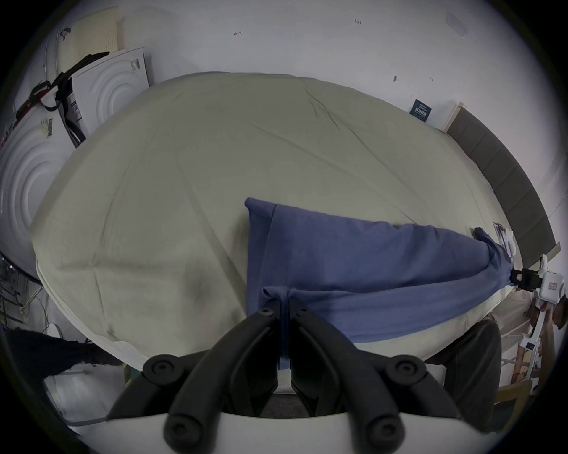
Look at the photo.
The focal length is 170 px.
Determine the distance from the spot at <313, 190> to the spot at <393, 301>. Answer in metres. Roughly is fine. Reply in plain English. Roughly 0.16 m in a straight line.
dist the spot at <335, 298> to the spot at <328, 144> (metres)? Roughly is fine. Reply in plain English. approx 0.24 m
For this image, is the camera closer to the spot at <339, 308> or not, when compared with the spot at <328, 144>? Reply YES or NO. YES
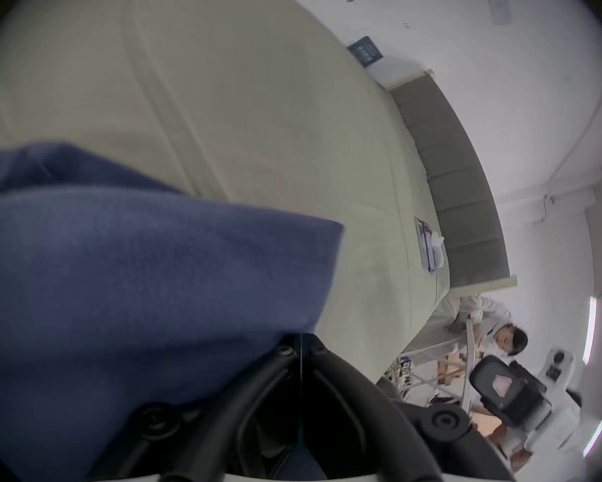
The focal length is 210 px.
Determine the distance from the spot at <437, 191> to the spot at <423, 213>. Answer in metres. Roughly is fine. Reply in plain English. Roughly 0.27 m in a straight line.
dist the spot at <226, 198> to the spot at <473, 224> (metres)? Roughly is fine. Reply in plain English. approx 0.91 m
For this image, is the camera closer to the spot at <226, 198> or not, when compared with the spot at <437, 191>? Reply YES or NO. YES
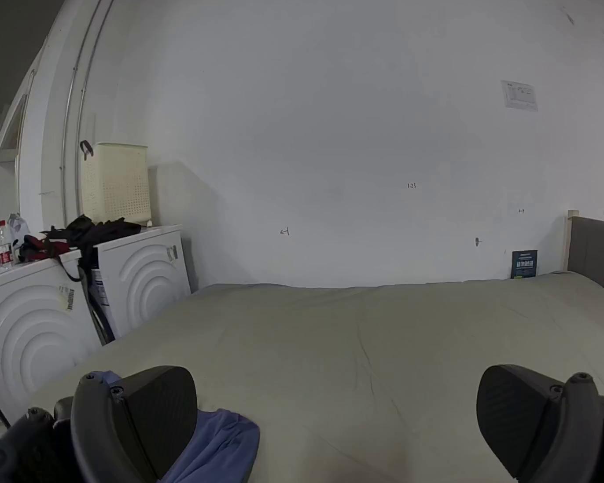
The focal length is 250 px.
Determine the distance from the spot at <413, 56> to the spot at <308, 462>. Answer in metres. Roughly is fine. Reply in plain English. Roughly 1.56 m in a straight line.
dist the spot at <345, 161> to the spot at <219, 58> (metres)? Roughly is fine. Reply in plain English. approx 1.05 m
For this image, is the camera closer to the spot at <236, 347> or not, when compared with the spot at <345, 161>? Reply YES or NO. YES
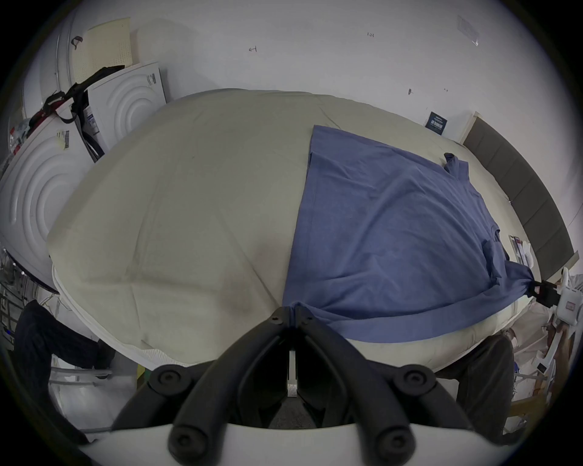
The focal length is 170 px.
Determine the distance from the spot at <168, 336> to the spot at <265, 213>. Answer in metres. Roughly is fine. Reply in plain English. Roughly 0.20 m in a straight line.
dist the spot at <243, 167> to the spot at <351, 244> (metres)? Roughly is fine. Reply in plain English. approx 0.22 m
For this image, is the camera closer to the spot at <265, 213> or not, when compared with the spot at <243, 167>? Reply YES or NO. YES
